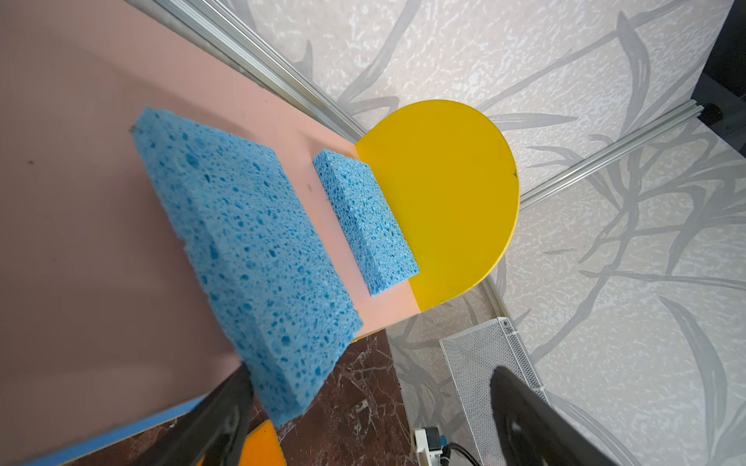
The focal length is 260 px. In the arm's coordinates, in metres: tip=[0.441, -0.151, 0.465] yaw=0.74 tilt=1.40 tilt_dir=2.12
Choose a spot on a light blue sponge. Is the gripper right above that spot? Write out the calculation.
Light blue sponge: at (250, 262)
Where the gripper would land: (287, 415)
Error right in the image ≈ -0.051 m
Error up in the image ≈ 0.029 m
Image right, in the arm's axes = (cos(yaw), sin(yaw)) = (cos(0.74), sin(0.74)) = (0.738, 0.674)
Image up, in the arm's axes = (-sin(yaw), cos(yaw)) = (-0.674, 0.738)
Move = error right * image right + error up * image up = -0.051 * (0.738, 0.674) + 0.029 * (-0.674, 0.738) = (-0.057, -0.013) m
Goal = tip + move = (0.441, -0.151) + (-0.057, -0.013) = (0.384, -0.164) m
Distance to move = sqrt((-0.057)^2 + (-0.013)^2) = 0.058 m
Lined up (within 0.02 m)? 0.058 >= 0.02, so no
